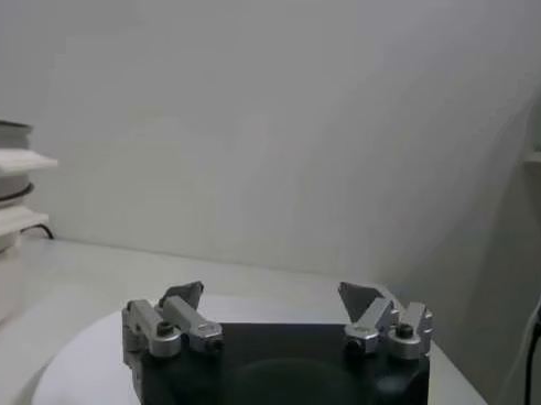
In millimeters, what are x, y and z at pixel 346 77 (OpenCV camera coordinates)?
(131, -217, 633)

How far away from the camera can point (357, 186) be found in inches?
26.29

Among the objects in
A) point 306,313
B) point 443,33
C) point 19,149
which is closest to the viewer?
point 19,149

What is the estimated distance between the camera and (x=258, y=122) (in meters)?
0.643

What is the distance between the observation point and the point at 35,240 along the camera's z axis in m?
0.652

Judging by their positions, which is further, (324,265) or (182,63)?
(324,265)

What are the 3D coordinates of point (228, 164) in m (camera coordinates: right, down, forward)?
(-0.077, -0.069, 0.655)

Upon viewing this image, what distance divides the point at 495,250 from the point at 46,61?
0.897 meters

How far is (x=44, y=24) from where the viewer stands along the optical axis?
61.0cm

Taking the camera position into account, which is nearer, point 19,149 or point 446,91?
point 19,149

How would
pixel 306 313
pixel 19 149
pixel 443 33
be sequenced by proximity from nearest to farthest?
pixel 19 149
pixel 306 313
pixel 443 33

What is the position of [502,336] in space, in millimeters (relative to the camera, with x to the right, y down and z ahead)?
(462, 266, 731)

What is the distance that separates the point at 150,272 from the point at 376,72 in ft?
1.691

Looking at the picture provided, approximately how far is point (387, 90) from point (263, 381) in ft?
2.003

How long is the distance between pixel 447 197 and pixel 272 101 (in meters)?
0.366

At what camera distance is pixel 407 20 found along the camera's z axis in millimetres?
618

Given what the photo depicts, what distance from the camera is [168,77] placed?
2.059 feet

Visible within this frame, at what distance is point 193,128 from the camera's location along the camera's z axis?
64.3 centimetres

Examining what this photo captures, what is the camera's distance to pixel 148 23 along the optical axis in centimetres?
61.2

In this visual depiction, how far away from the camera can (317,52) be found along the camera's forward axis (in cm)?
62.4

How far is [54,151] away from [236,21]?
404mm

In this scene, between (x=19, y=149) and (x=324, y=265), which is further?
(x=324, y=265)

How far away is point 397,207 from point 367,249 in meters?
0.095
